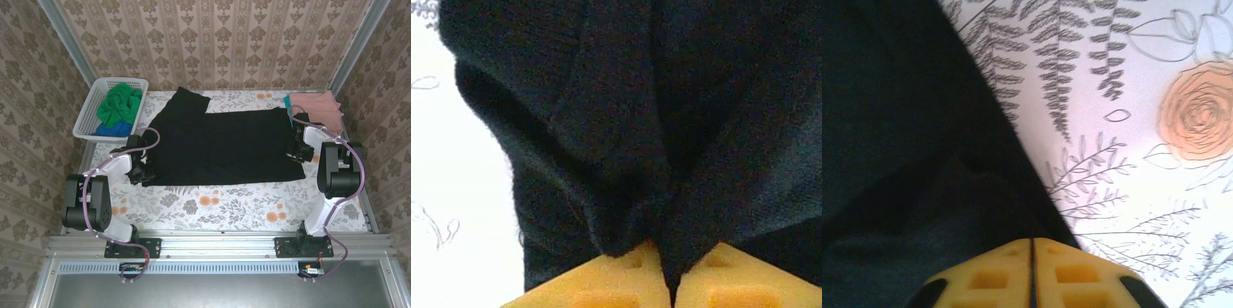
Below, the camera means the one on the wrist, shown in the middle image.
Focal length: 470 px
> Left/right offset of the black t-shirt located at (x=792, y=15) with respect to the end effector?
Should be 0.9 in to the right.
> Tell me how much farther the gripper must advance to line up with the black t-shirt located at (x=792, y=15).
0.7 in or so.
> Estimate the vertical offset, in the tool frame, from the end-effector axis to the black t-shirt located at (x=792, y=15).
A correction of 1.8 in up.
